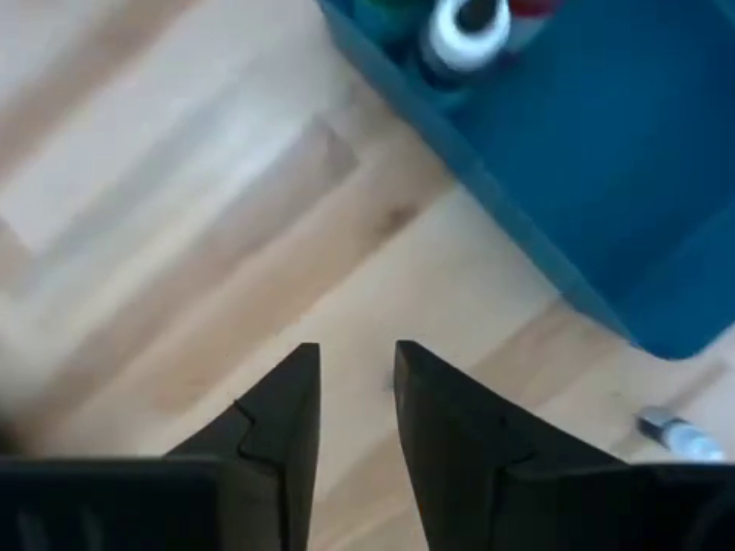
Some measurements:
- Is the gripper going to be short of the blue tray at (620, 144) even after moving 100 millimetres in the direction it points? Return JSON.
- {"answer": true}
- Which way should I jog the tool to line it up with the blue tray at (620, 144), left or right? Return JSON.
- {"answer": "right"}
